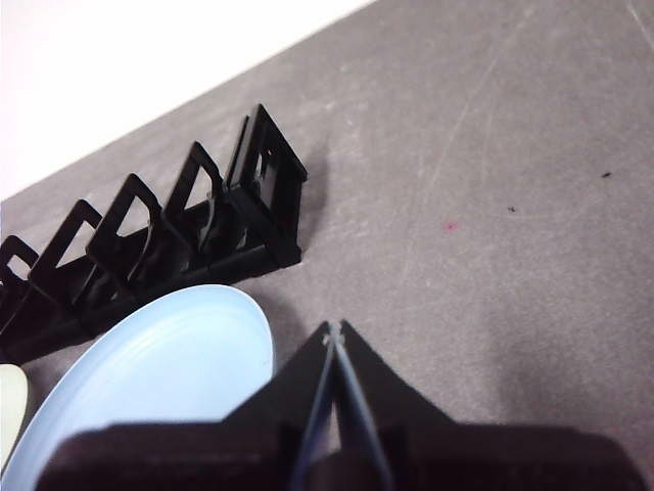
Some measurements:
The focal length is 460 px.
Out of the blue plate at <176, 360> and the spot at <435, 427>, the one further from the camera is the blue plate at <176, 360>.
